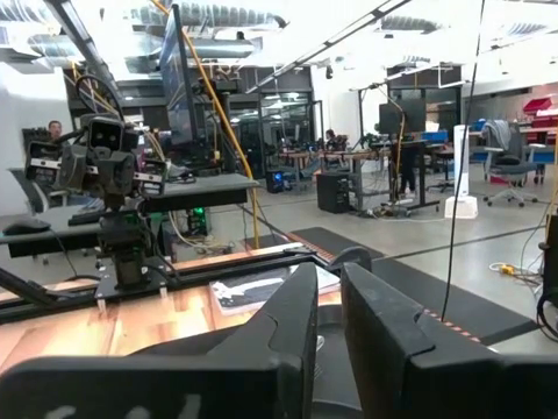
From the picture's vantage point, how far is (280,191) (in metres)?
5.992

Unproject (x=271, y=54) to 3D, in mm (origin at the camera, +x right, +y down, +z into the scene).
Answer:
(-98, -2174, 5290)

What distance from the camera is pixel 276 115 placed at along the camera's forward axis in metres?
5.569

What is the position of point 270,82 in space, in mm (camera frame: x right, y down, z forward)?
(-117, -1835, 5452)

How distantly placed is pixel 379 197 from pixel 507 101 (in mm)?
2433

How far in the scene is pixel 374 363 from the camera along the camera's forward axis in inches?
3.09

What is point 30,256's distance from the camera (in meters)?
1.067

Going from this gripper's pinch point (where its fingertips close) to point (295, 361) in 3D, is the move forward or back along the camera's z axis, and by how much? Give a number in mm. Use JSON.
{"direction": "back", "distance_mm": 52}

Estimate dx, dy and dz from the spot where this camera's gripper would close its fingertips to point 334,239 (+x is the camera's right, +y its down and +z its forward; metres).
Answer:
(0.559, 0.288, 3.760)

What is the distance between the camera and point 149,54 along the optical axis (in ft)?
16.430

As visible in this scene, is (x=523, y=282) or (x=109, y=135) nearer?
(x=109, y=135)

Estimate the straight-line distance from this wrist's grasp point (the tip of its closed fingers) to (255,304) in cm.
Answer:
54.1

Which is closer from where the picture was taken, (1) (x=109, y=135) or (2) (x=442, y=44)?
(1) (x=109, y=135)

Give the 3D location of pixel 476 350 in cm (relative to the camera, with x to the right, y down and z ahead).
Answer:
(3.2, 2.3, 5.9)

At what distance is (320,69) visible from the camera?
5.436 meters

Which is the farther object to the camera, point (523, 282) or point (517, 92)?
point (517, 92)

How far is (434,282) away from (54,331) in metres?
2.530

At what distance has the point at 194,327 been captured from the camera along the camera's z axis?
58.1 cm

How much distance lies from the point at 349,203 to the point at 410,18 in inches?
101.59

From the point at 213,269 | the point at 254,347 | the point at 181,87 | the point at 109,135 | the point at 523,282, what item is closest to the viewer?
the point at 254,347

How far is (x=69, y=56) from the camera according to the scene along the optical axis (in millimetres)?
4974

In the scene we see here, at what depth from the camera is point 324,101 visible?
18.049ft

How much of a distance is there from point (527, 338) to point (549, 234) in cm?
58.0

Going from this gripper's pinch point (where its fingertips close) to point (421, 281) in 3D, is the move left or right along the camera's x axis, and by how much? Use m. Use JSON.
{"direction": "right", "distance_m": 1.023}

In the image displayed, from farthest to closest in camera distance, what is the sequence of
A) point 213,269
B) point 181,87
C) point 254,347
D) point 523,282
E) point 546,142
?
point 546,142, point 523,282, point 181,87, point 213,269, point 254,347

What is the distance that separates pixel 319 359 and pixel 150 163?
1.232 ft
